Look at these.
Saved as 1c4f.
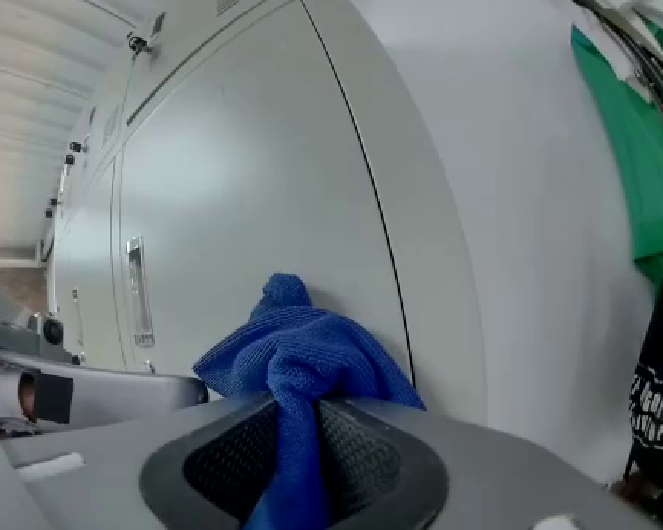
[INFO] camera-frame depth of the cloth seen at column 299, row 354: 9.5 centimetres
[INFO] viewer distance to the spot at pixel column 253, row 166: 12.8 centimetres
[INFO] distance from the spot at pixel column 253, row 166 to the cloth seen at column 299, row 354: 11.0 centimetres
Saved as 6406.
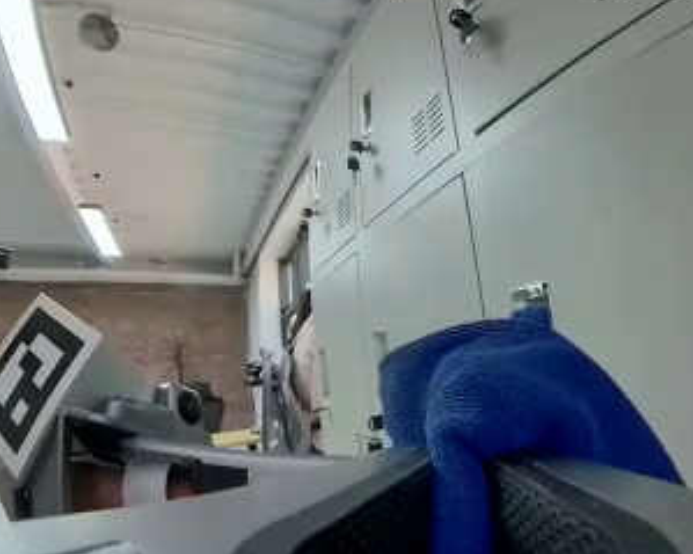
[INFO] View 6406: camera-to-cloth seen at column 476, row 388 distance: 9.4 centimetres
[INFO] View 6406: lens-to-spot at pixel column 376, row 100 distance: 58.6 centimetres
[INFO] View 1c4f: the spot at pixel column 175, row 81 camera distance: 17.3 centimetres
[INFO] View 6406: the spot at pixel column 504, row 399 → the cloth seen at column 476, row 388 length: 0.9 centimetres
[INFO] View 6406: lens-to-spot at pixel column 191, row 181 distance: 317.2 centimetres
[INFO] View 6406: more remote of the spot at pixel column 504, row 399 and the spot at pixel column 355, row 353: The spot at pixel column 355, row 353
